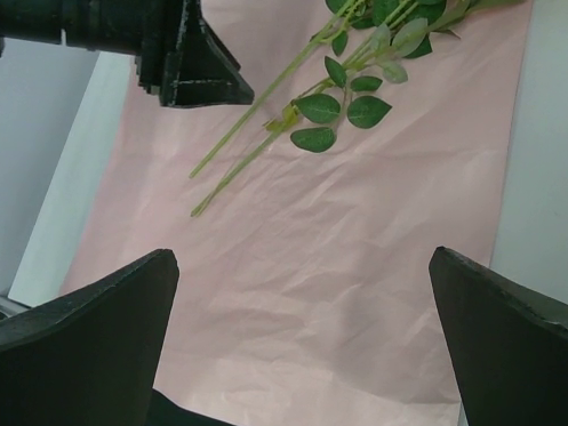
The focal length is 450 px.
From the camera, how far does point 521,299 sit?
0.094m

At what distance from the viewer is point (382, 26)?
404mm

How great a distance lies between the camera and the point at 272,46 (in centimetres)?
54.2

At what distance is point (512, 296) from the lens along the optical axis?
95 mm

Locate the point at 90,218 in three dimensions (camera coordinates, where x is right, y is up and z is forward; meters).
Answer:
(-0.276, -0.008, 0.651)

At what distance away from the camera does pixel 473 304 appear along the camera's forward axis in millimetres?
111

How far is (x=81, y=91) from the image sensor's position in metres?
0.876

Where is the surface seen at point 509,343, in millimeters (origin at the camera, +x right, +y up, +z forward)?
(47, -27, 91)

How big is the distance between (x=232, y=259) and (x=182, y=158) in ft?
0.618

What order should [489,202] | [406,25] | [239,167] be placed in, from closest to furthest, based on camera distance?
1. [489,202]
2. [406,25]
3. [239,167]

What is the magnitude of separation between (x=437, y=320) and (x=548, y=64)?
211 mm

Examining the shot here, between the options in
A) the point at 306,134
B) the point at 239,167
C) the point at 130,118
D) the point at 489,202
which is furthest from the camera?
the point at 130,118

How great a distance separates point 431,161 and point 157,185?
0.374m

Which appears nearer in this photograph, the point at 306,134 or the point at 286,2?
the point at 306,134

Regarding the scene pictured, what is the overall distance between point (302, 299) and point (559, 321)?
31.4 cm

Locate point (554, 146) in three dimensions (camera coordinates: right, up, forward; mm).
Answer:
(192, 47, 304)

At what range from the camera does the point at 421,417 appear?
0.298 meters

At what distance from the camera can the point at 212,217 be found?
509 mm

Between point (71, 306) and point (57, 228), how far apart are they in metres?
0.724

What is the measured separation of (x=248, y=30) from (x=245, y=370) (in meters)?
0.416

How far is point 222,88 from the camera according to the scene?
1.271 feet

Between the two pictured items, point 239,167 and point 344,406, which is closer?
point 344,406

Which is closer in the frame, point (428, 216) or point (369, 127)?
point (428, 216)
